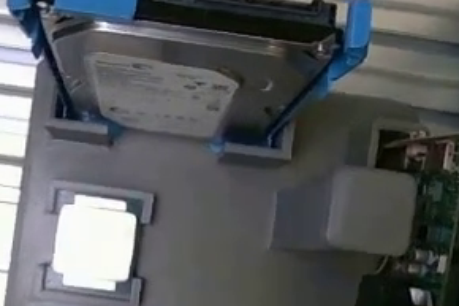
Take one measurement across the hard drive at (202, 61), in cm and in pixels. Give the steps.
True size ~ 11.0 cm
Edges: (27, 32), (329, 82)
Apparent size = sqrt((329 - 27)**2 + (82 - 32)**2) = 306 px
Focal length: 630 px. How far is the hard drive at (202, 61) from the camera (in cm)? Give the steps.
Distance from the camera = focal length * true size / apparent size = 630 * 11.0 / 306 = 22.6 cm
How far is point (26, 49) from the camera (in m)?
0.36
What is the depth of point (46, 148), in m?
0.35
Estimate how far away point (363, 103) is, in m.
0.35
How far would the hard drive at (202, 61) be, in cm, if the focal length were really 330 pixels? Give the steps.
Distance from the camera = focal length * true size / apparent size = 330 * 11.0 / 306 = 11.9 cm
